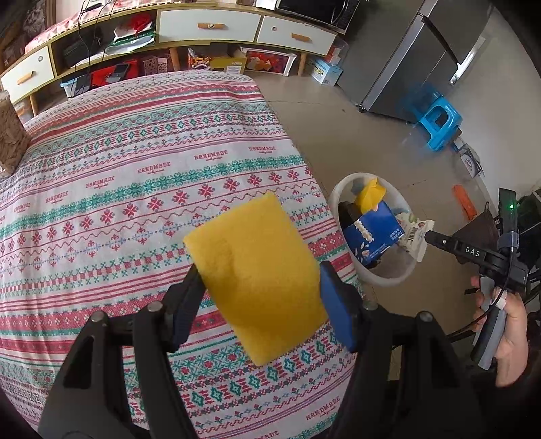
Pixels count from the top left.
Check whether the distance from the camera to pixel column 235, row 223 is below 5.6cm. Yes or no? no
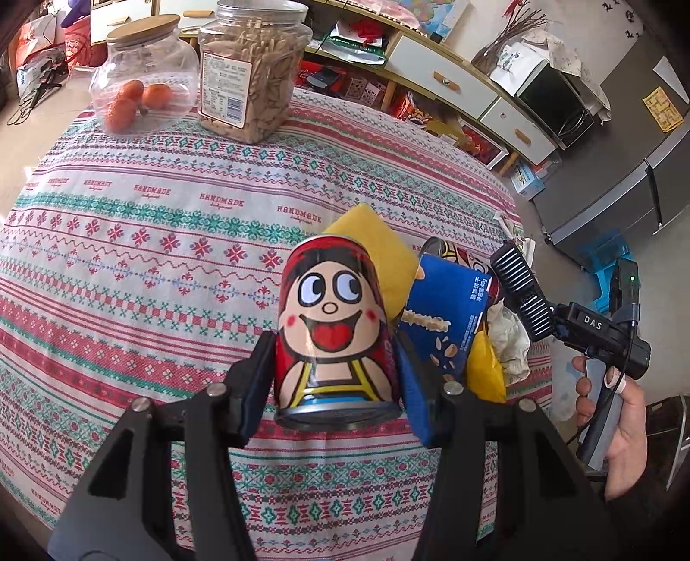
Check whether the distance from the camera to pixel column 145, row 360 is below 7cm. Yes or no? no
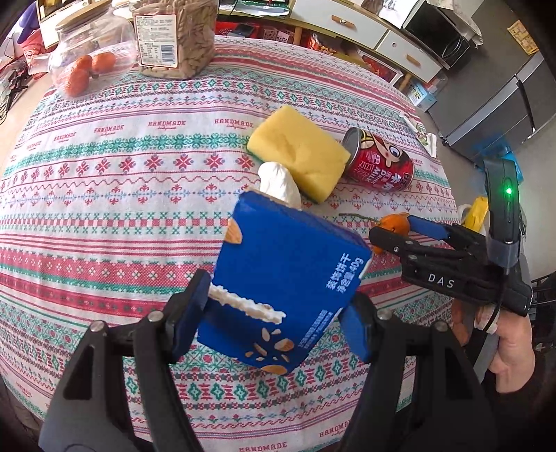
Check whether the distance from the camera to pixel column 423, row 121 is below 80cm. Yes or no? no
